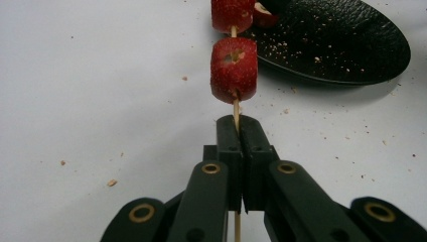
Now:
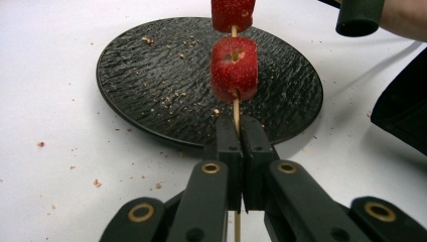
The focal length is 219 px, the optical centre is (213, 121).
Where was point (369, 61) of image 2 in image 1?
out of view
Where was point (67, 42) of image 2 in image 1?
[164, 0]
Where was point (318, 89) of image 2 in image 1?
[403, 42]
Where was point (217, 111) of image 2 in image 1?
[317, 58]
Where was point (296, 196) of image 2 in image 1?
on the gripper
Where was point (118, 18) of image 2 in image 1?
out of view
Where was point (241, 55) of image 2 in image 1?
moved
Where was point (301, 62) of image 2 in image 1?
[381, 19]
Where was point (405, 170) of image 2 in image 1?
out of view
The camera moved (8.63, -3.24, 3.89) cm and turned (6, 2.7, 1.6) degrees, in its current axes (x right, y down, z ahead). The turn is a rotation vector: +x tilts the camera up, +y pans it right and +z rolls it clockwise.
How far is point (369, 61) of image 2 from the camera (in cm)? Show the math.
Same point in image 1: out of view, so can't triangulate
Estimated depth ≈ 30.5 cm
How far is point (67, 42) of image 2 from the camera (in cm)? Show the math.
Same point in image 1: (164, 0)
Lens distortion: small
Without the rotation = (164, 0) rotated by (-6, -2.7, -1.6) degrees = (153, 29)
Parallax in x = 153 − 67 = 86 px
Pixels from centre = 153 − 213 = -60 px
Depth = (focal length × move right − pixels from centre × move ahead) ÷ parallax = (219 × 8.63 − (-60) × 3.89) ÷ 86 = (1889.97 − (-233.4)) ÷ 86 = 2123.37 ÷ 86 = 24.7 cm
